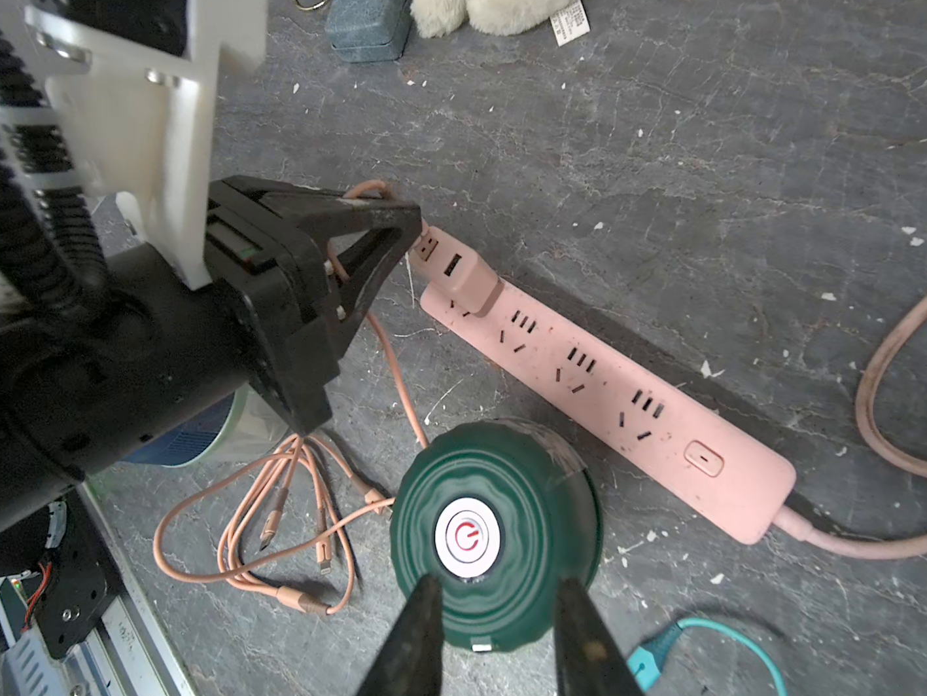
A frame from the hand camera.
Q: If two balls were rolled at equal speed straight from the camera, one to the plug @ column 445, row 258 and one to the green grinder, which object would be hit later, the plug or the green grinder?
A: the plug
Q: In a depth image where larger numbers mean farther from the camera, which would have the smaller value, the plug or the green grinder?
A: the green grinder
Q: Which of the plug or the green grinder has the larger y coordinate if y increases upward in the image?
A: the plug
